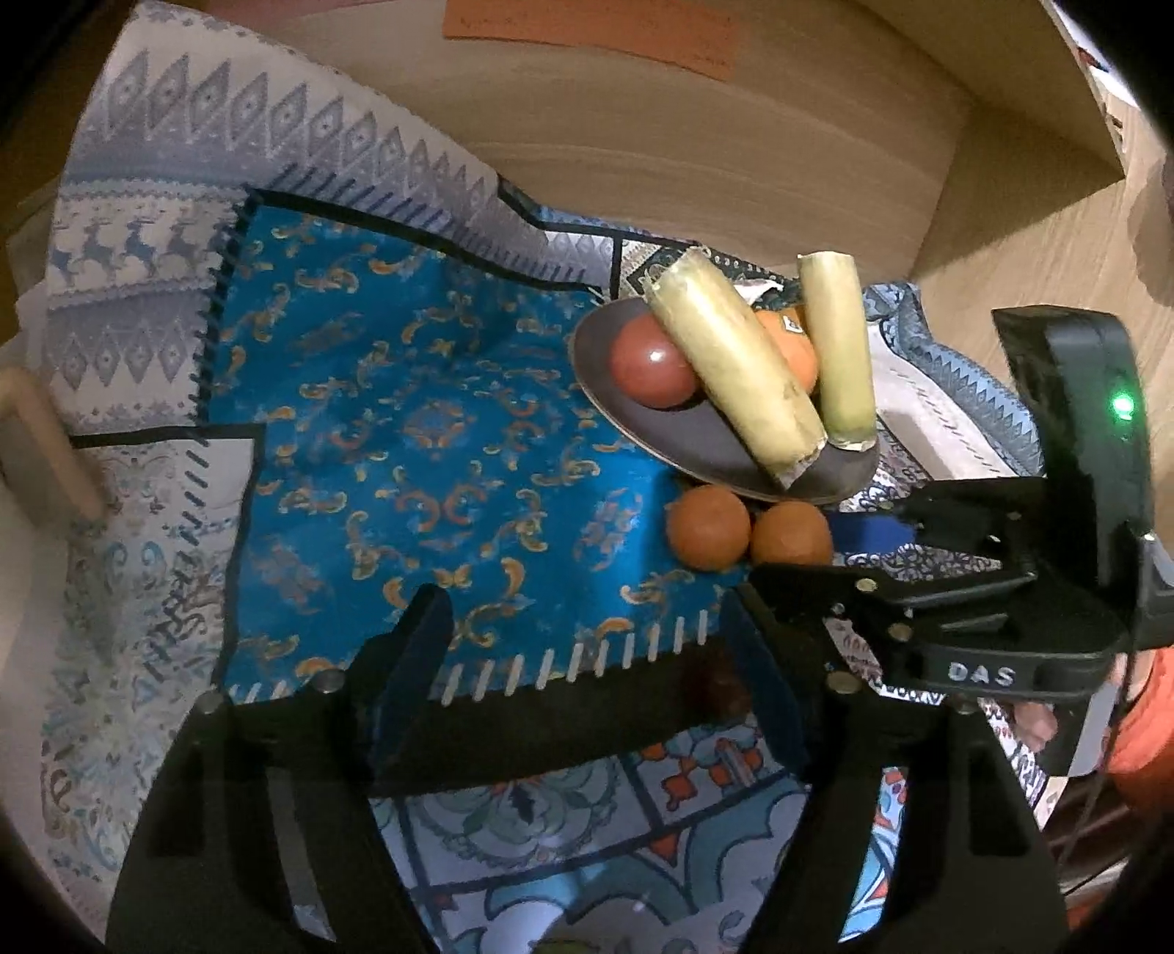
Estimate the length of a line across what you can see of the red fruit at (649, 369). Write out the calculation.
True size ≈ 4.8 cm
Opposite edges: (619, 332), (680, 407)
Size in the image = sqrt((680 - 619)^2 + (407 - 332)^2) = 97 px
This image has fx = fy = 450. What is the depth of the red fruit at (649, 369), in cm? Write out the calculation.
Depth = focal length * true size / size in the image = 450 * 4.8 / 97 = 22.3 cm
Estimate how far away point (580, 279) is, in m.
0.308
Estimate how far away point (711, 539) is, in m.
0.165
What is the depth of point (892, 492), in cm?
22.3
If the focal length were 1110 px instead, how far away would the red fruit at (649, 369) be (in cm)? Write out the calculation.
Depth = focal length * true size / size in the image = 1110 * 4.8 / 97 = 54.9 cm
